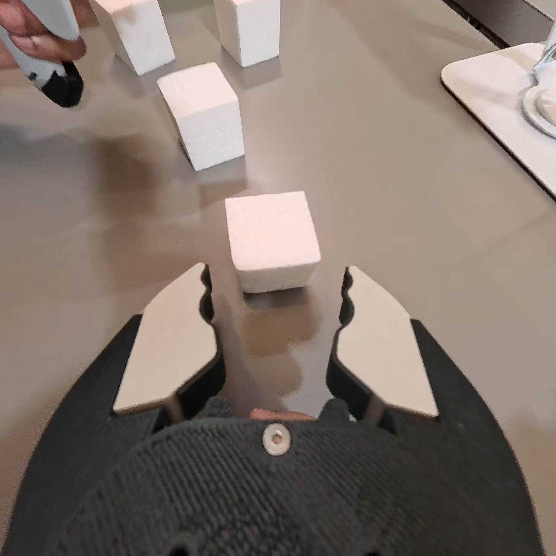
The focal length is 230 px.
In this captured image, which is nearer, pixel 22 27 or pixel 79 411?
pixel 79 411

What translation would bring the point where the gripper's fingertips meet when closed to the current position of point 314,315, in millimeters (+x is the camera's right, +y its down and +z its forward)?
(26, 34, 23)

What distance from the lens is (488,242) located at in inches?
7.62

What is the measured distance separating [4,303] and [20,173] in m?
0.118

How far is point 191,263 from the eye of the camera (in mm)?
179

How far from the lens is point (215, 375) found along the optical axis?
0.072 meters

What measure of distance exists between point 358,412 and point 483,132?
0.313 meters

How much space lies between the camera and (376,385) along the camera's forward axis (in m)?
0.066

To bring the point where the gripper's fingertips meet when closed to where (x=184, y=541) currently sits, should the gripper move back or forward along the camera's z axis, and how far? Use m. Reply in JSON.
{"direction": "back", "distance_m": 0.108}

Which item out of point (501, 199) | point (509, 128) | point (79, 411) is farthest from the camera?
point (509, 128)

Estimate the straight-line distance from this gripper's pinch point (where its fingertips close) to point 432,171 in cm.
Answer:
18.6

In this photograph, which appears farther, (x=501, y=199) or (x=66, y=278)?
(x=501, y=199)

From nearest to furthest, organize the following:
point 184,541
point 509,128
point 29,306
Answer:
1. point 184,541
2. point 29,306
3. point 509,128

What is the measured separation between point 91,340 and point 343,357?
0.553 ft

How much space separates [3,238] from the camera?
180 millimetres

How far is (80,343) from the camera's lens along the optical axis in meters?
0.156

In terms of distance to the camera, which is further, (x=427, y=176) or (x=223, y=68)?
(x=223, y=68)

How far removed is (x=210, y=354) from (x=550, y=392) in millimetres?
224

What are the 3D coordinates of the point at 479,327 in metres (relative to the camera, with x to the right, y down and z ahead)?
(0.146, 0.036, 0.169)

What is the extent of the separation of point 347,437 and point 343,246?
155 millimetres

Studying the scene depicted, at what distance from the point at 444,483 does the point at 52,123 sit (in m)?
0.357

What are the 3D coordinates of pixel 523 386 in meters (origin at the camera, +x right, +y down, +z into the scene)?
(0.164, 0.072, 0.156)

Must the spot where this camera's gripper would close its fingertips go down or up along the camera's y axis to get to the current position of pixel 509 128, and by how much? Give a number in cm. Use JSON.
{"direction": "up", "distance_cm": 14.3}

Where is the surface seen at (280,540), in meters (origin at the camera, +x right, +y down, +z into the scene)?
(0.000, 0.043, 0.038)

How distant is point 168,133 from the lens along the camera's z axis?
22.3 cm

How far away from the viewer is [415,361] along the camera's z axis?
0.240 feet

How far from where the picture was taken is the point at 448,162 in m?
0.223
